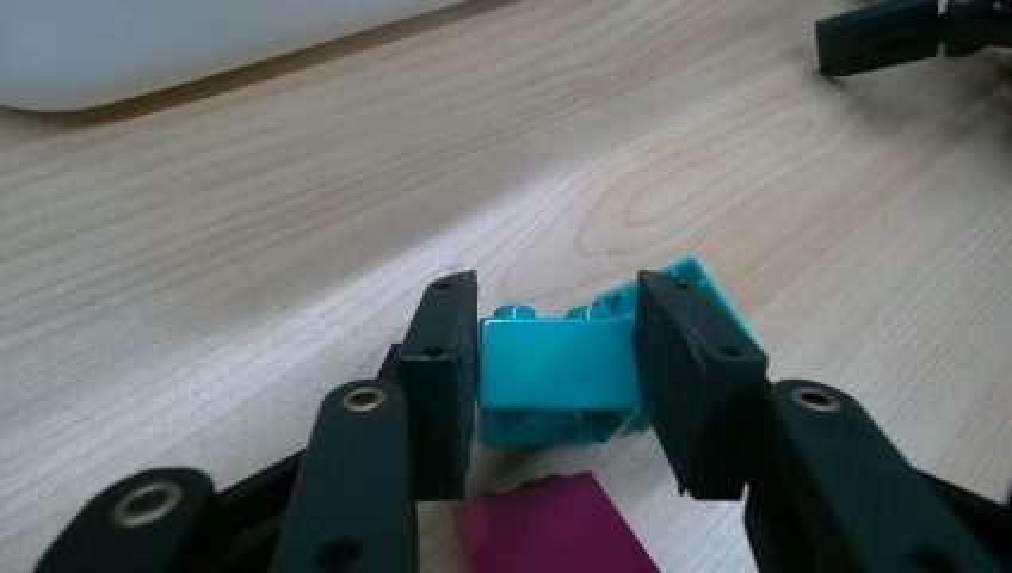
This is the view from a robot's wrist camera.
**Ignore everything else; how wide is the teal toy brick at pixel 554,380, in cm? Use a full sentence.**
The teal toy brick at pixel 554,380 has a width of 2.8 cm.

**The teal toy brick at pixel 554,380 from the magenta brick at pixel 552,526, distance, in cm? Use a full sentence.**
The magenta brick at pixel 552,526 lies at a distance from the teal toy brick at pixel 554,380 of about 3.0 cm.

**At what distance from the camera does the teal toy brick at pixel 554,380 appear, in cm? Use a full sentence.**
The estimated depth of the teal toy brick at pixel 554,380 from the camera is 9.5 cm.

